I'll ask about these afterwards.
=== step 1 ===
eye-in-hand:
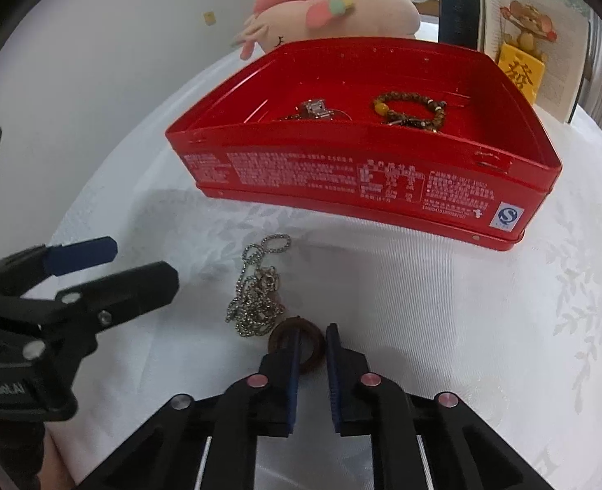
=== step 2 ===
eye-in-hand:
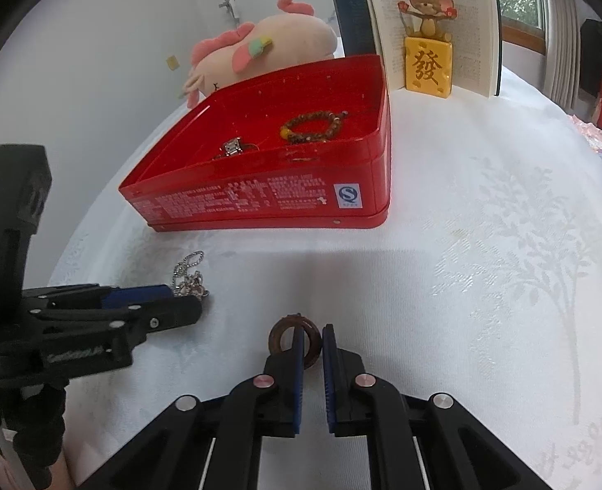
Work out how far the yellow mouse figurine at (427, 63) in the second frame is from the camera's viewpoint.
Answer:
It's 25.3 centimetres away.
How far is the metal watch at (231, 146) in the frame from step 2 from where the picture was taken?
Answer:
Around 27.4 centimetres.
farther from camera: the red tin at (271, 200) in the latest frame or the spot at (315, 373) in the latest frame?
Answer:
The red tin at (271, 200) in the latest frame is the farther one.
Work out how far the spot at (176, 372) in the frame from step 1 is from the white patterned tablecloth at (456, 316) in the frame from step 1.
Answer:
It's about 16.3 centimetres.
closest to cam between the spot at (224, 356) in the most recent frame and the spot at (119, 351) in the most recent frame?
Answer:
Going with the spot at (119, 351) in the most recent frame.
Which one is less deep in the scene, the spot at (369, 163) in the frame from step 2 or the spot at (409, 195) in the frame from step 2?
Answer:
It looks like the spot at (369, 163) in the frame from step 2 is nearer.
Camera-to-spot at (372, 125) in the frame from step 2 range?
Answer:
I'd say 24.9 centimetres.
